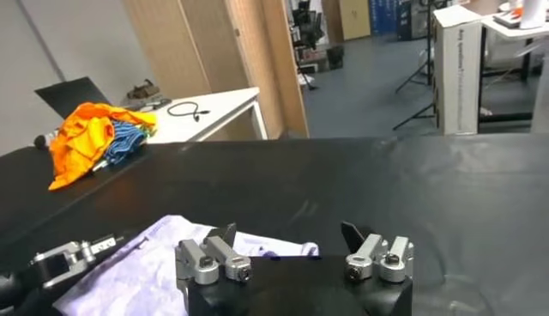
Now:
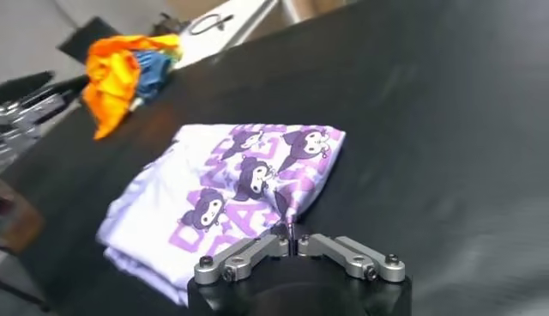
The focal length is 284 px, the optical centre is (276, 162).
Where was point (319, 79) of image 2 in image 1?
[257, 195]
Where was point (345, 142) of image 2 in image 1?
hidden
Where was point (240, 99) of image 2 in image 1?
[196, 191]
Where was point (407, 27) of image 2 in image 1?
[320, 176]
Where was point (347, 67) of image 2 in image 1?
[277, 192]
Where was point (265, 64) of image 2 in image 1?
[223, 167]
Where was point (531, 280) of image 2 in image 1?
out of view
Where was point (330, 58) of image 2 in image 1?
[269, 181]
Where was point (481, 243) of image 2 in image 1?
out of view
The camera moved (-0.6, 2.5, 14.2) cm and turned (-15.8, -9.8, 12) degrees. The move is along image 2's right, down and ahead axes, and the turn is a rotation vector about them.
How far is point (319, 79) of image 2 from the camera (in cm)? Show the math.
Same point in image 1: (257, 195)
Lens distortion: small
Corrected for the turn = (257, 195) rotated by (15.8, 9.8, -12) degrees = (305, 115)
Disparity in y = 115 - 79 = 36 px
Pixels from centre = 115 - 162 = -47 px
Depth = (focal length · move down - pixels from centre · move ahead) / disparity = (284 · 2.5 - (-47) · 14.2) / 36 = (710 - (-667.4)) / 36 = 1377.4 / 36 = 38.3 cm
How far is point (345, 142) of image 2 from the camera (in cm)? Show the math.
Same point in image 1: hidden, so can't triangulate
Depth ≈ 27.5 cm
